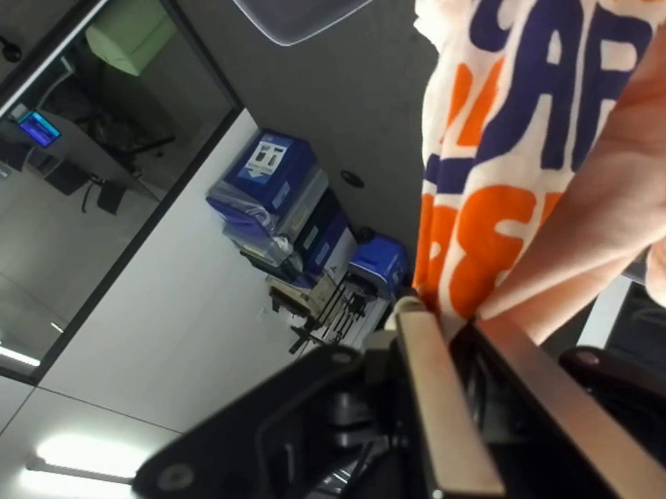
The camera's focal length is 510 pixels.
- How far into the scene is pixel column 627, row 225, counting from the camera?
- 0.5 ft.
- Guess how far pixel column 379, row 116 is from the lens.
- 10.5 ft.
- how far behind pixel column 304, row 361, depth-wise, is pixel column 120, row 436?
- 12.9 ft.
